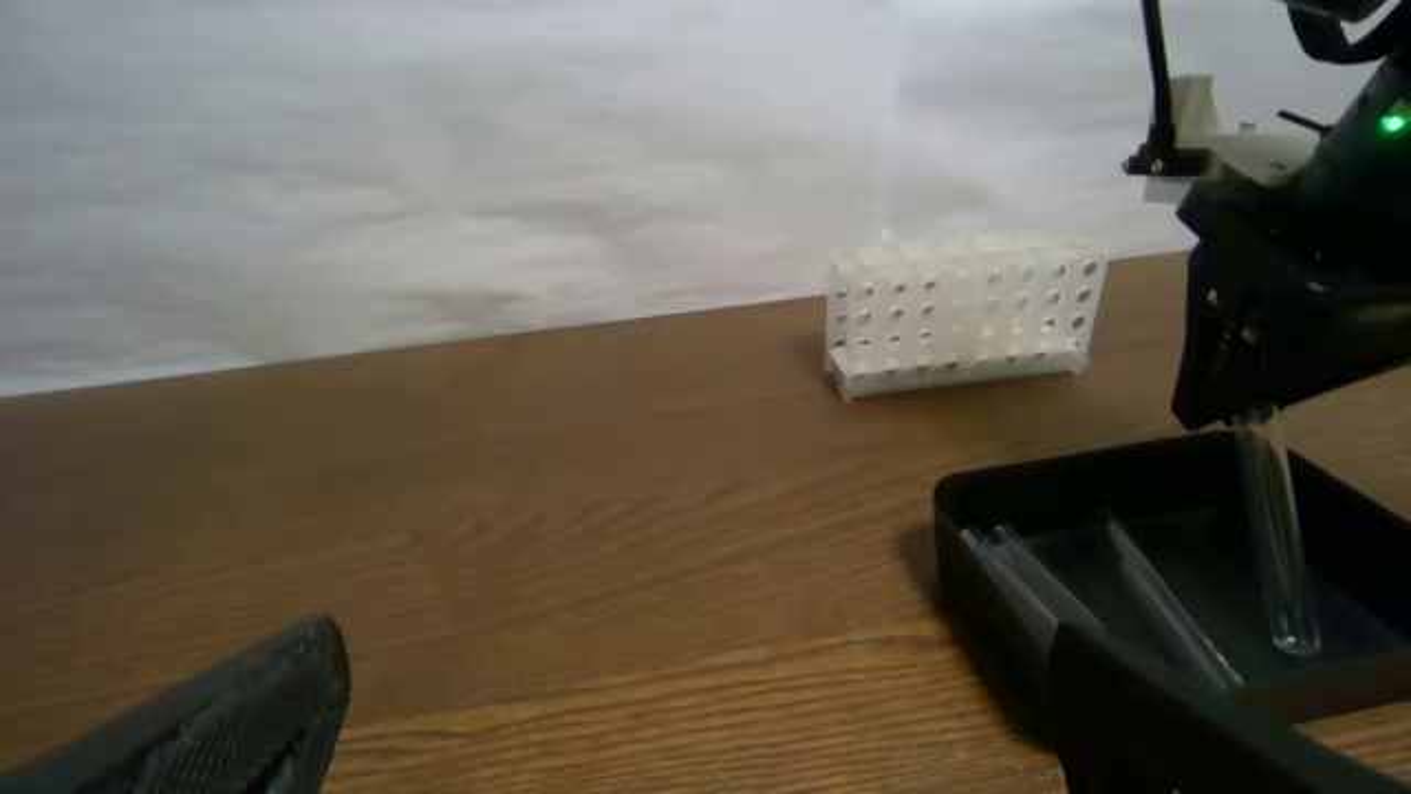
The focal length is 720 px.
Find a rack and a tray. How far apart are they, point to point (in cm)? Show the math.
Rack: at (966, 316), depth ≈ 47.9 cm
Tray: at (995, 530), depth ≈ 34.9 cm
Gap in the image plane ≈ 12.5 cm
Depth gap = 47.9 - 34.9 = 13.0 cm
Straight-line distance = √(gap in the image plane² + depth gap²) = √(12.5² + 13.0²) = 18.0 cm
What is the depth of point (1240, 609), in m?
0.314
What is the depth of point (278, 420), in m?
0.518
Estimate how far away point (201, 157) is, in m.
0.524
